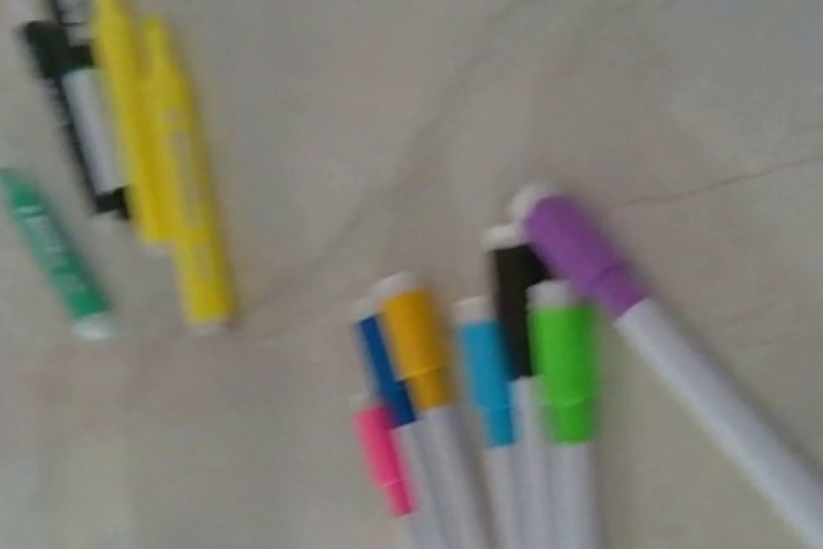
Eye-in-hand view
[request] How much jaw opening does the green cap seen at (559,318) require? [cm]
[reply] 1.5 cm
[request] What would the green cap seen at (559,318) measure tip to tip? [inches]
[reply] 1.6 in
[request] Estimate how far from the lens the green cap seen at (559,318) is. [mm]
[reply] 199 mm
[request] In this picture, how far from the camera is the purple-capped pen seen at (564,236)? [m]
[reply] 0.194 m
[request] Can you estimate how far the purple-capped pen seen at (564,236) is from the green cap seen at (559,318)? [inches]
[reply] 0.8 in
